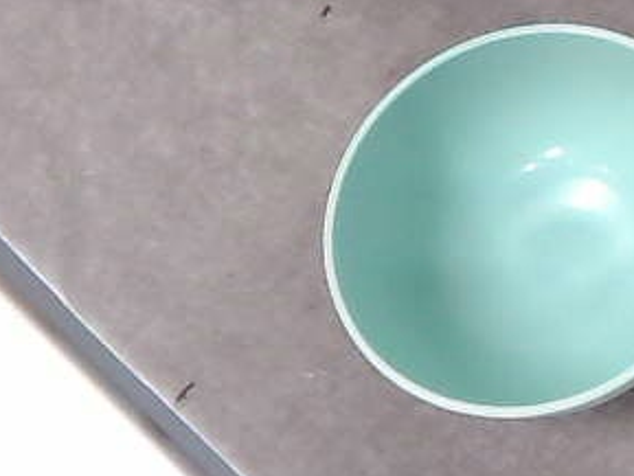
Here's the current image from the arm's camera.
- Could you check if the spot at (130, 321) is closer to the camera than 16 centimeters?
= Nope
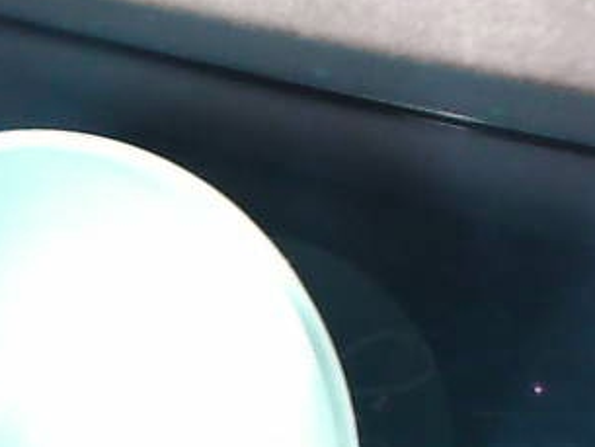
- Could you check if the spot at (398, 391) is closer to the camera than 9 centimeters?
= Nope
